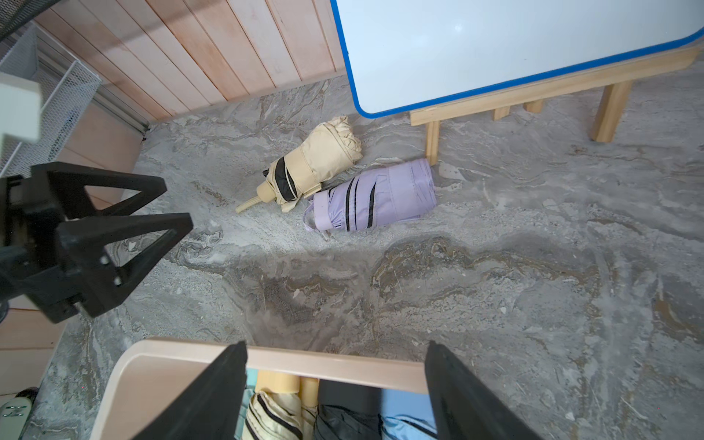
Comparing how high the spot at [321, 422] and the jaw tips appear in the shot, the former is lower.
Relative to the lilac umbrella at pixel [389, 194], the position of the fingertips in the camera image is lower.
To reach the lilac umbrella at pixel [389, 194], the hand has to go right.
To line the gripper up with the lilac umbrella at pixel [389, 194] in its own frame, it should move 2.4 in right and 0.9 in down.
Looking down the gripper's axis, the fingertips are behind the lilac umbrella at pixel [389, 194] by 8.5 in.
